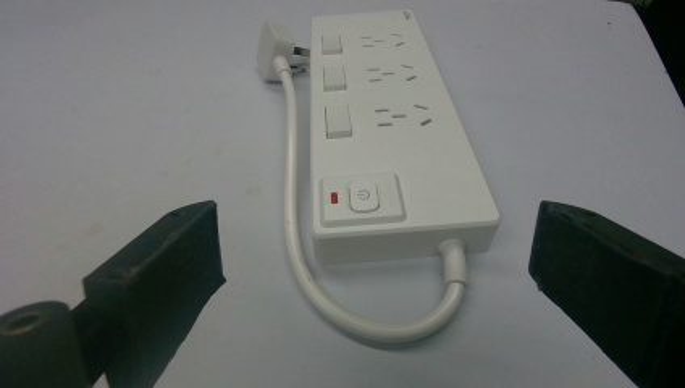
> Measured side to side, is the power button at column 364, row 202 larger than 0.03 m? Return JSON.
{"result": false}
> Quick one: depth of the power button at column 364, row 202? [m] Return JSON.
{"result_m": 0.159}
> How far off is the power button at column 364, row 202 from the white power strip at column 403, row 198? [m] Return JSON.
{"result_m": 0.018}
